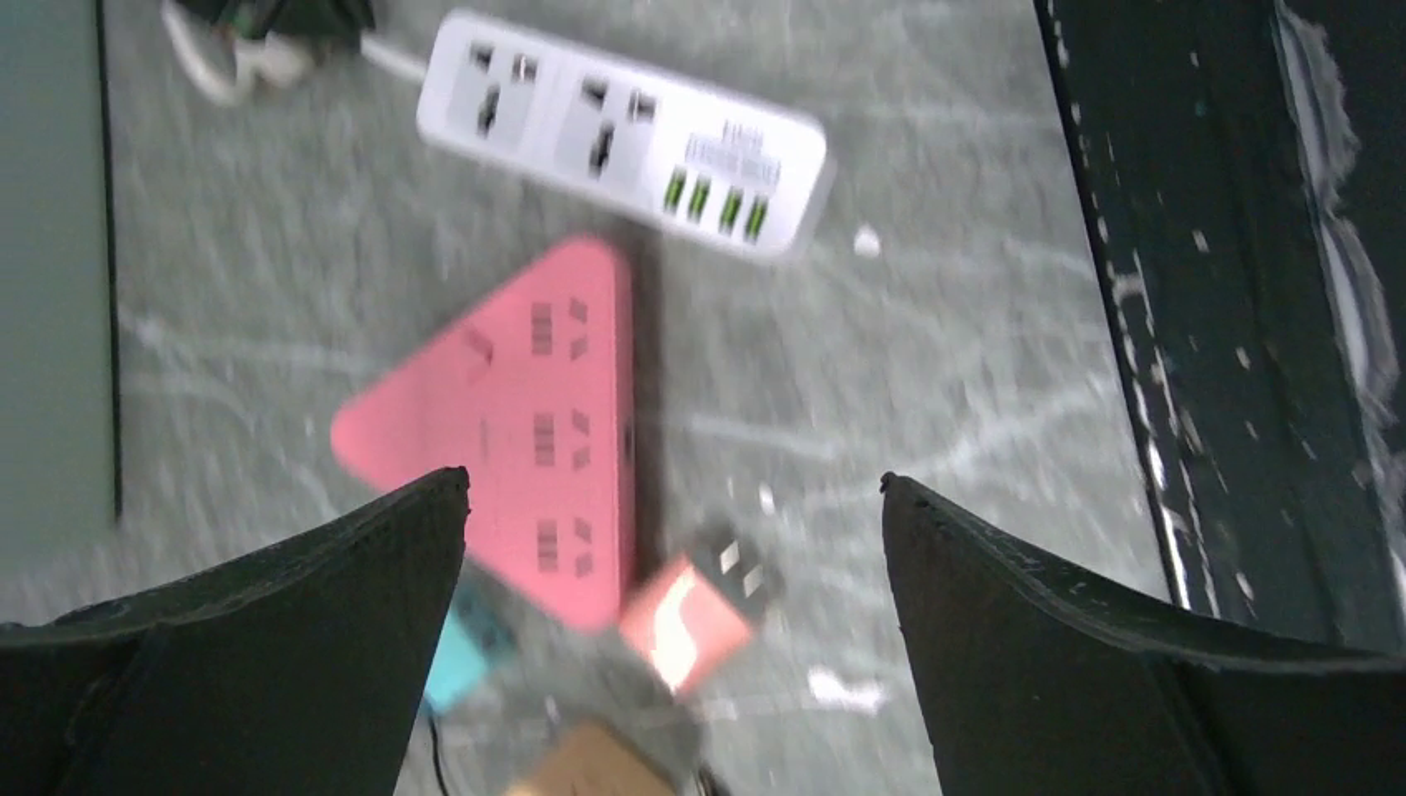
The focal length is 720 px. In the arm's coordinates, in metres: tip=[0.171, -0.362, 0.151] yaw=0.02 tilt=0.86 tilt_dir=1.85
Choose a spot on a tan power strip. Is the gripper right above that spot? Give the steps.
Tan power strip: pixel (602, 753)
Going straight down, the gripper lands at: (789, 426)
Gap right in the picture: about -0.076 m
Gap up in the picture: about -0.141 m
Picture right, in the arm's axes = (cos(yaw), sin(yaw)) = (cos(0.02), sin(0.02)) = (1.000, 0.020)
Picture up, in the arm's axes = (-sin(yaw), cos(yaw)) = (-0.020, 1.000)
Move = gap right * picture right + gap up * picture up = -0.076 * (1.000, 0.020) + (-0.141) * (-0.020, 1.000) = (-0.073, -0.143) m
New position = tip + move = (0.171, -0.362) + (-0.073, -0.143) = (0.098, -0.505) m
Distance to move = sqrt((-0.073)^2 + (-0.143)^2) = 0.161 m
Lined up (within 0.02 m)? 0.161 >= 0.02, so no
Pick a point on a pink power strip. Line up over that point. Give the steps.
Pink power strip: pixel (504, 402)
Going straight down, the gripper lands at: (789, 426)
Gap right in the picture: about -0.104 m
Gap up in the picture: about 0.009 m
Picture right, in the arm's axes = (cos(yaw), sin(yaw)) = (cos(0.02), sin(0.02)) = (1.000, 0.020)
Picture up, in the arm's axes = (-sin(yaw), cos(yaw)) = (-0.020, 1.000)
Move = gap right * picture right + gap up * picture up = -0.104 * (1.000, 0.020) + 0.009 * (-0.020, 1.000) = (-0.104, 0.007) m
New position = tip + move = (0.171, -0.362) + (-0.104, 0.007) = (0.067, -0.355) m
Distance to move = sqrt((-0.104)^2 + 0.007^2) = 0.104 m
Lined up already (within 0.02 m)? 0.104 >= 0.02, so no
